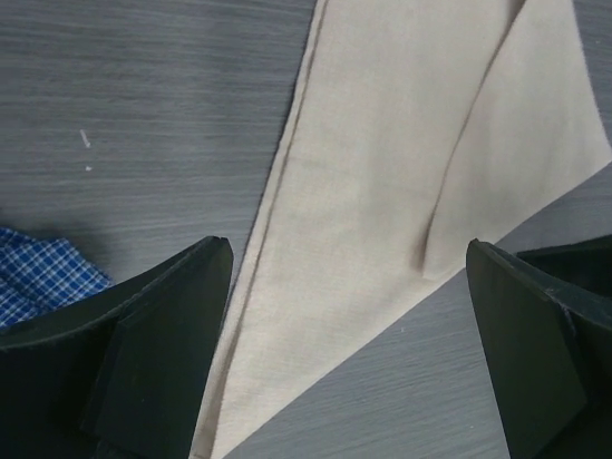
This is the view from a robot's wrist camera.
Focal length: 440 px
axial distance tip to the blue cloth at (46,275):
37 mm
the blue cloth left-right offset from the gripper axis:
167 mm left
